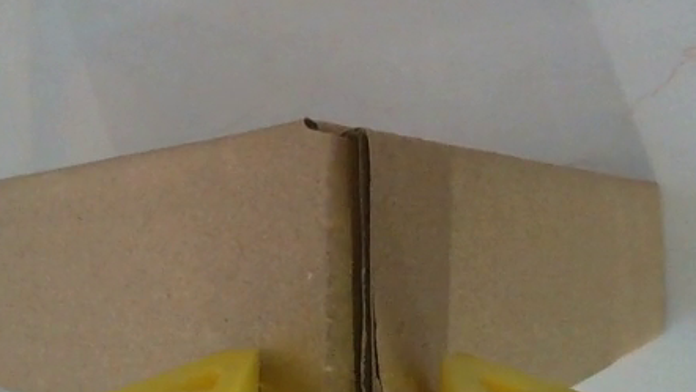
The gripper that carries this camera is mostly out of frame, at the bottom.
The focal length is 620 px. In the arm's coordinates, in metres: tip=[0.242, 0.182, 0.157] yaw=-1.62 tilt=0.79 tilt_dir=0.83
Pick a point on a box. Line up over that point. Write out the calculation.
Box: pixel (79, 255)
Going straight down, the gripper lands at: (353, 381)
Error right in the picture ≈ -0.070 m
Error up in the picture ≈ 0.013 m
Picture right, in the arm's axes = (cos(yaw), sin(yaw)) = (cos(-1.62), sin(-1.62)) = (-0.049, -0.999)
Picture up, in the arm's axes = (-sin(yaw), cos(yaw)) = (0.999, -0.049)
Move = error right × picture right + error up × picture up = -0.070 × (-0.049, -0.999) + 0.013 × (0.999, -0.049) = (0.016, 0.069) m
Target = tip + move = (0.242, 0.182) + (0.016, 0.069) = (0.258, 0.251) m
Distance to move = √(0.016² + 0.069²) = 0.071 m
Lined up already (within 0.02 m)? 0.071 ≥ 0.02, so no
